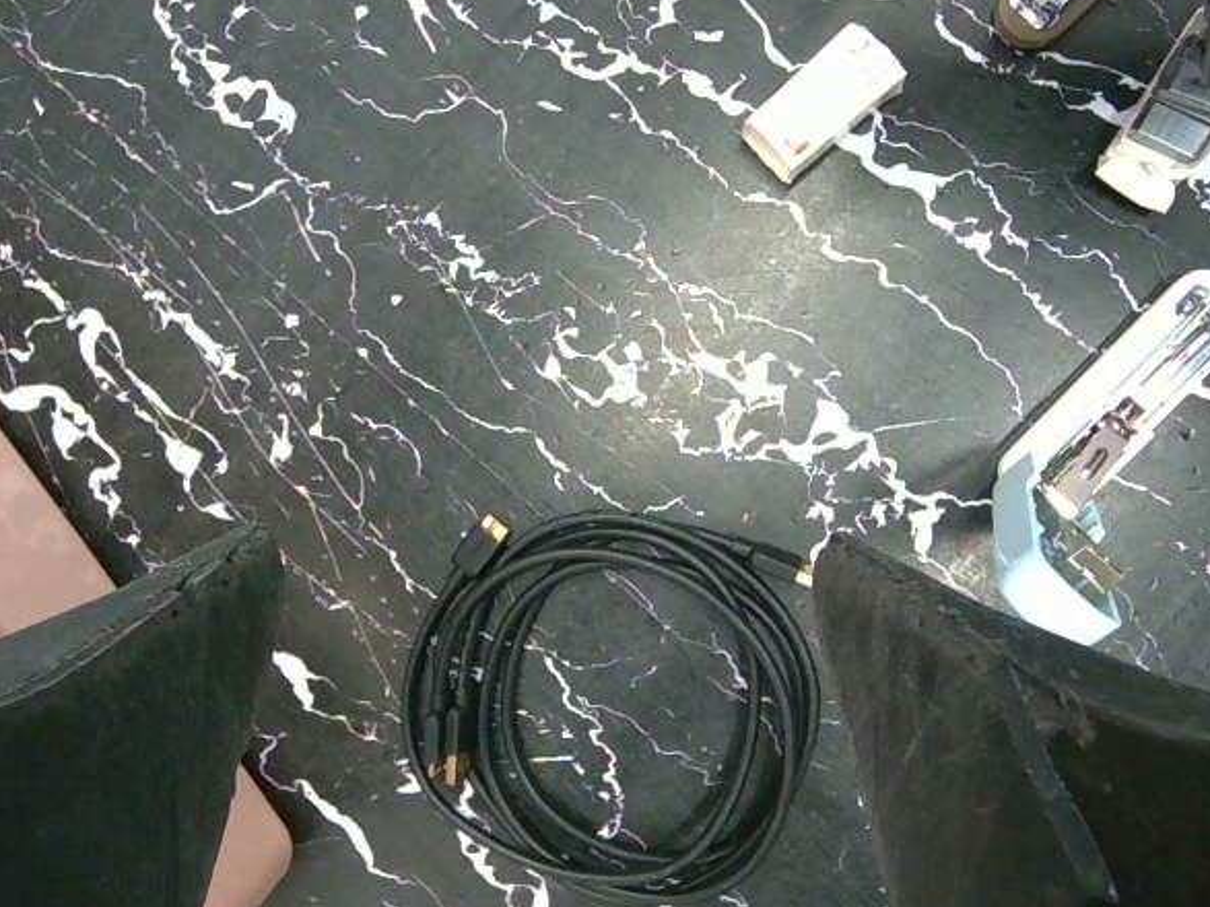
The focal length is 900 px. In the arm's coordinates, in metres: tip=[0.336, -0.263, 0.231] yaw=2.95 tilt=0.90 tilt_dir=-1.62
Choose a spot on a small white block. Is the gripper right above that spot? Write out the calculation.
Small white block: at (846, 83)
Spot straight below the gripper: (643, 489)
Error right in the picture ≈ 0.076 m
Error up in the picture ≈ 0.151 m
Picture right, in the arm's axes = (cos(yaw), sin(yaw)) = (cos(2.95), sin(2.95)) = (-0.982, 0.190)
Picture up, in the arm's axes = (-sin(yaw), cos(yaw)) = (-0.190, -0.982)
Move = error right * picture right + error up * picture up = 0.076 * (-0.982, 0.190) + 0.151 * (-0.190, -0.982) = (-0.103, -0.134) m
Target = tip + move = (0.336, -0.263) + (-0.103, -0.134) = (0.233, -0.397) m
Distance to move = sqrt((-0.103)^2 + (-0.134)^2) = 0.169 m
Lined up (within 0.02 m)? 0.169 >= 0.02, so no
